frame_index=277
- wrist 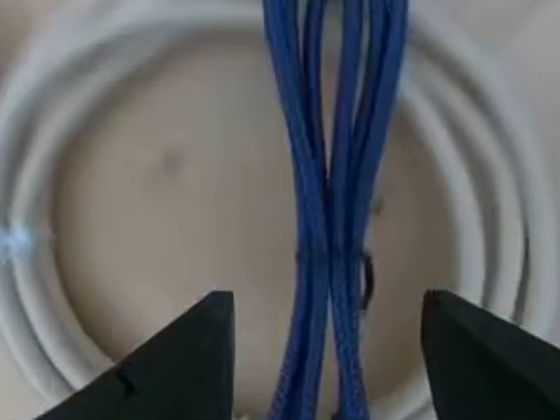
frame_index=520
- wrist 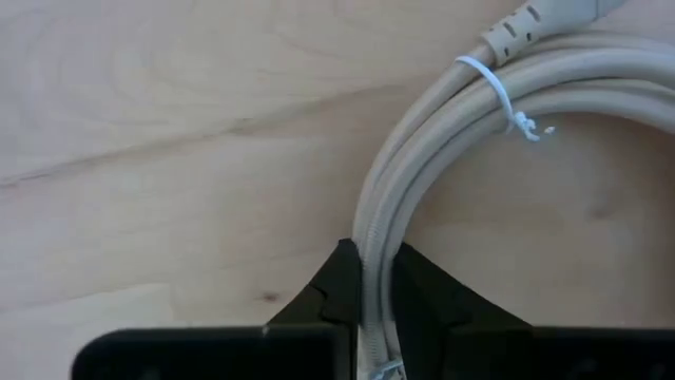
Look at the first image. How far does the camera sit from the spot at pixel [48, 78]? roughly 0.144 m
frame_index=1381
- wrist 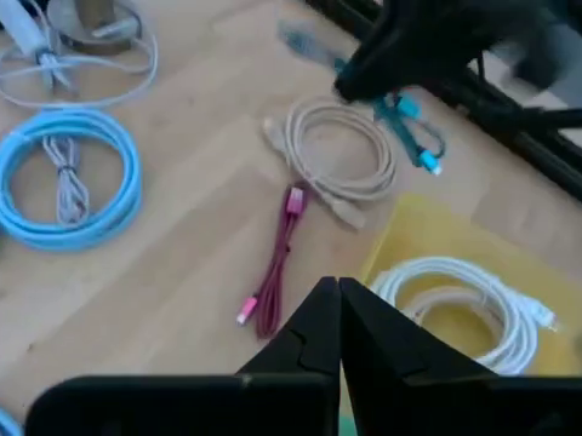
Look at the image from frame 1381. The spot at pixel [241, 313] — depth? roughly 0.345 m
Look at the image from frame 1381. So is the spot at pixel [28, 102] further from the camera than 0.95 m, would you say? no
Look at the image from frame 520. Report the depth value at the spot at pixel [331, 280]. roughly 0.077 m
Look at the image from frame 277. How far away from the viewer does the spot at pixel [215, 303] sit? roughly 0.100 m
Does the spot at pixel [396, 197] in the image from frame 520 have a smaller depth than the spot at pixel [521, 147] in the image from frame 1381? yes
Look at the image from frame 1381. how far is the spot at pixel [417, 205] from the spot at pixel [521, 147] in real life roughly 0.250 m
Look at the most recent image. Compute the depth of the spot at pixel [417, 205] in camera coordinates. roughly 0.397 m
